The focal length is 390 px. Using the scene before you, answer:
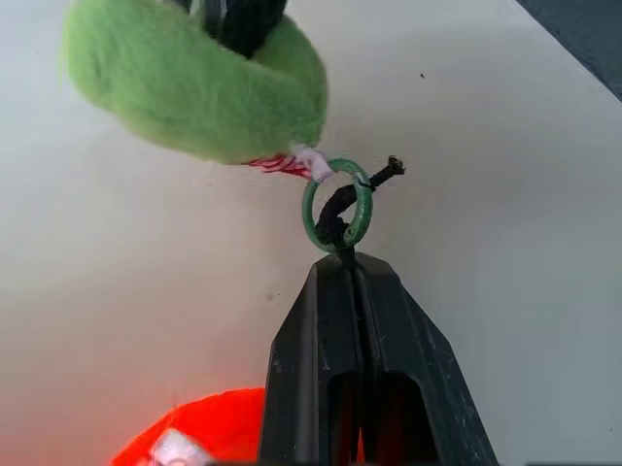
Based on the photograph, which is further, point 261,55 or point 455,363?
point 261,55

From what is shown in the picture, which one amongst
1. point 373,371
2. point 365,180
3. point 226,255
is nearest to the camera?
point 373,371

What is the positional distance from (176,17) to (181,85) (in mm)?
15

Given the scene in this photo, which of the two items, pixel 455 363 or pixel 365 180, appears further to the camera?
pixel 365 180

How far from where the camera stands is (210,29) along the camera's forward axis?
90mm

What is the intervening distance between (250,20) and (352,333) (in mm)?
77

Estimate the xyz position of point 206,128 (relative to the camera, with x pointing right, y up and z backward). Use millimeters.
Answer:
(-21, 22, -78)

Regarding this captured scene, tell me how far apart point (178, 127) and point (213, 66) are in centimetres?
1.4

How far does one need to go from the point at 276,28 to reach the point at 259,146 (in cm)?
3.5

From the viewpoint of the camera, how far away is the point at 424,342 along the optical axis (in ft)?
0.215

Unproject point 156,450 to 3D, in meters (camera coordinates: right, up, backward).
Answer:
(-0.034, -0.048, -0.084)

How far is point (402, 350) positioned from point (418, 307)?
0.041 ft

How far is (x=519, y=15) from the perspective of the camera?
20.8cm

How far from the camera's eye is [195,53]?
7.6 cm

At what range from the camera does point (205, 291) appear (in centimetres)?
11.0

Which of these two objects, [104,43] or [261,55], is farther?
[261,55]

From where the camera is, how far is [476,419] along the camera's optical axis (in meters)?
0.056

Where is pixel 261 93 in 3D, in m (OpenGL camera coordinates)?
(-0.010, 0.030, -0.081)

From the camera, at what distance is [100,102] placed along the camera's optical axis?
0.076 metres

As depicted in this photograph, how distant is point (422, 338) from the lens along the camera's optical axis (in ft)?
0.217

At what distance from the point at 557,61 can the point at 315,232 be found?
173mm

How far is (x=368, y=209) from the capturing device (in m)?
0.088

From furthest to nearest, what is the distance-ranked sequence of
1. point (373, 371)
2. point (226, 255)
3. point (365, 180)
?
1. point (226, 255)
2. point (365, 180)
3. point (373, 371)
